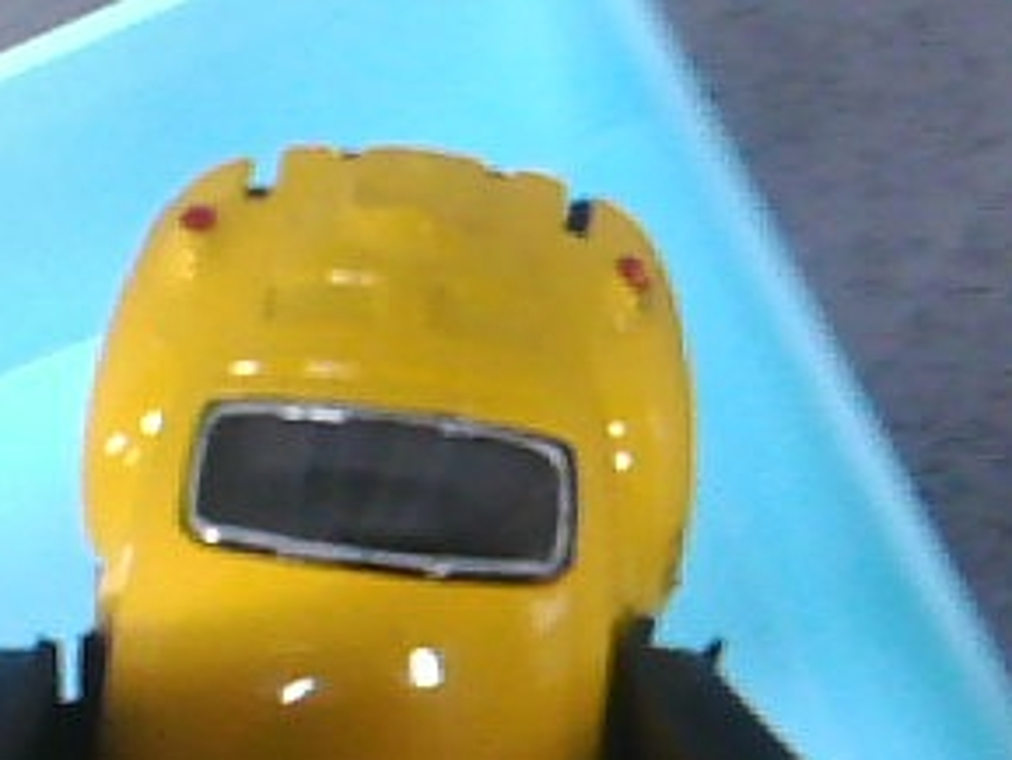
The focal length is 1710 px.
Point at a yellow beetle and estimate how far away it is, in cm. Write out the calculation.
Pixel: (390, 436)
Edge pixels: (102, 705), (597, 750)
Apparent size = √((597 - 102)² + (750 - 705)²) = 497 px
Actual size ≈ 3.3 cm
Distance = focal length × actual size / apparent size = 1710 × 3.3 / 497 = 11.4 cm
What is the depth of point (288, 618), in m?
0.110
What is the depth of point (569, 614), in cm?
11.1
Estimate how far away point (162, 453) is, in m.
0.116
